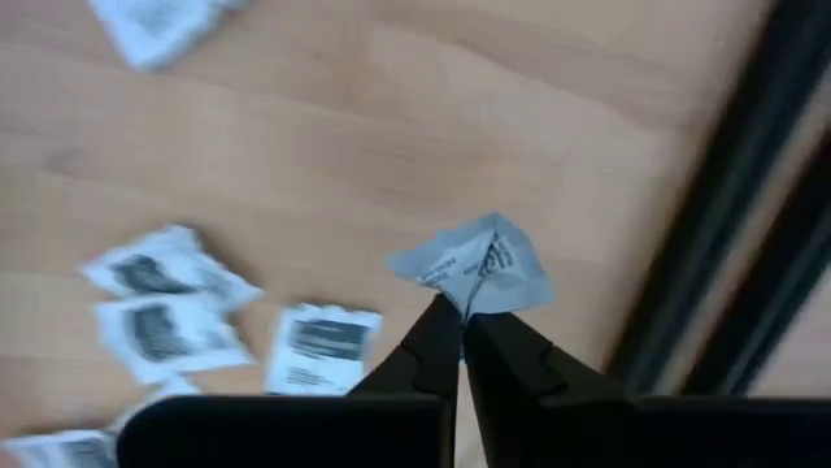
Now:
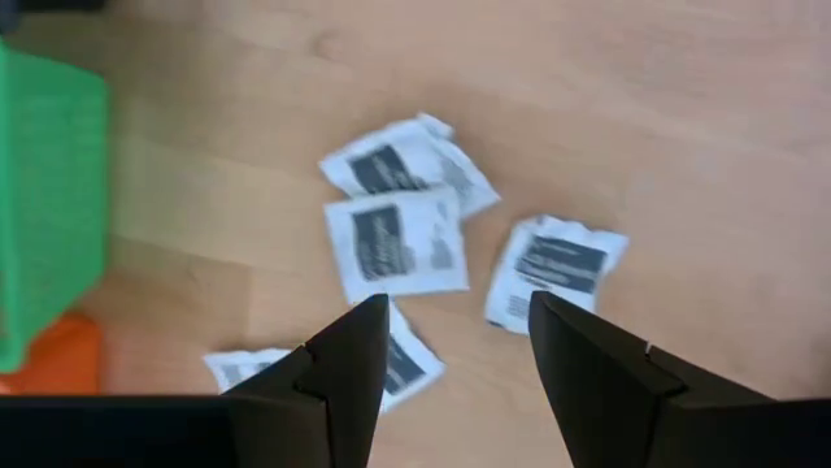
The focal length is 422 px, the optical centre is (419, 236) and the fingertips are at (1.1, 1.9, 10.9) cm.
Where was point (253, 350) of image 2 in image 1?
[54, 430]
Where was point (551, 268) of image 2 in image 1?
[318, 344]
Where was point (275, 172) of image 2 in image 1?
[38, 277]
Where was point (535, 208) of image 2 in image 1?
[296, 295]
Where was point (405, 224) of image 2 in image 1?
[176, 319]
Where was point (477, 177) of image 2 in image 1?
[232, 278]
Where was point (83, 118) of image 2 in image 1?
out of view
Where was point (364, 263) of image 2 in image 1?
[145, 350]
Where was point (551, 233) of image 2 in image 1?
[314, 316]
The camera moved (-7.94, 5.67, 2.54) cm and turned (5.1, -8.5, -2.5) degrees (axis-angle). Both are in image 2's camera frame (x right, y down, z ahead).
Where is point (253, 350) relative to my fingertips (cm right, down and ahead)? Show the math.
Same point in image 1: (54, 430)
Lens distortion: small
Corrected for the turn = (54, 430) rotated by (-5.1, 8.5, 2.5) degrees = (132, 439)
Disparity in x = 132 - 253 = -121 px
Pixels from centre = 132 - 419 = -287 px
Depth = (focal length · move right - pixels from centre · move ahead) / disparity = (422 · (-7.94) - (-287) · 2.54) / (-121) = (-3350.68 - (-728.98)) / (-121) = -2621.7 / (-121) = 21.7 cm
Right of the camera = (x - centre x) · depth / focal length = (253 - 419) · 21.7 / 422 = -8.5 cm
Down from the camera = (y - centre y) · depth / focal length = (350 - 236) · 21.7 / 422 = 5.9 cm
Offset = (right, down, depth) - fingertips = (-8.5, 5.9, 21.7) - (1.1, 1.9, 10.9) = (-9.6, 4.0, 10.8) cm
Would closing now pinch that exact spot? no
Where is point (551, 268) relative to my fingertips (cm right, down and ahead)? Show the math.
Same point in image 1: (318, 344)
Lens distortion: small
Corrected for the turn = (318, 344) rotated by (-5.1, 8.5, 2.5) degrees = (375, 379)
Disparity in x = 375 - 551 = -176 px
Pixels from centre = 375 - 419 = -44 px
Depth = (focal length · move right - pixels from centre · move ahead) / disparity = (422 · (-7.94) - (-44) · 2.54) / (-176) = (-3350.68 - (-111.76)) / (-176) = -3238.92 / (-176) = 18.4 cm
Right of the camera = (x - centre x) · depth / focal length = (551 - 419) · 18.4 / 422 = 5.8 cm
Down from the camera = (y - centre y) · depth / focal length = (268 - 236) · 18.4 / 422 = 1.4 cm
Offset = (right, down, depth) - fingertips = (5.8, 1.4, 18.4) - (1.1, 1.9, 10.9) = (4.7, -0.5, 7.5) cm
Would closing now pinch that exact spot? no
